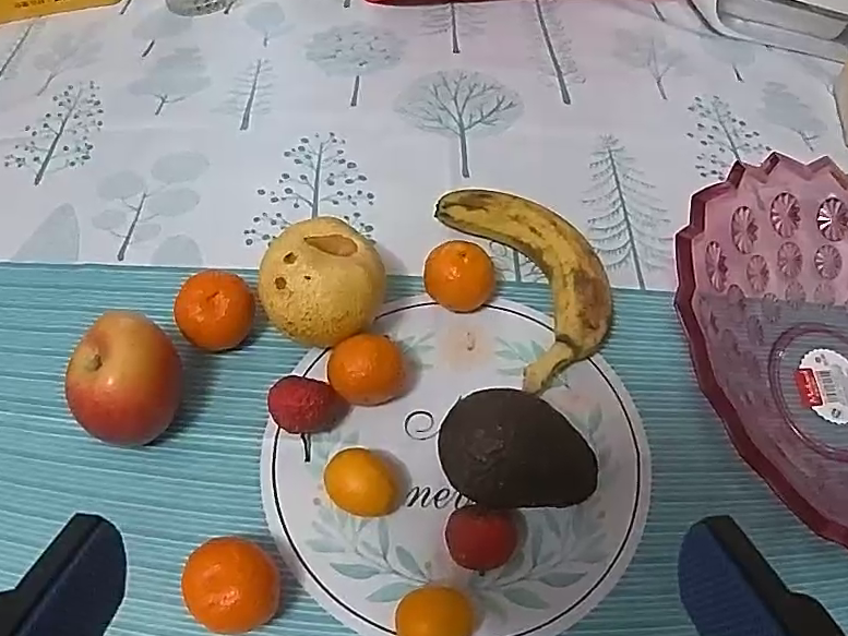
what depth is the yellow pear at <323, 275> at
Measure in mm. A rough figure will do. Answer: 329 mm
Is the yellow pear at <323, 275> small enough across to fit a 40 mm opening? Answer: nope
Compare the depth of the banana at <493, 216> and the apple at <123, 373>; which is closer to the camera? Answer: the apple
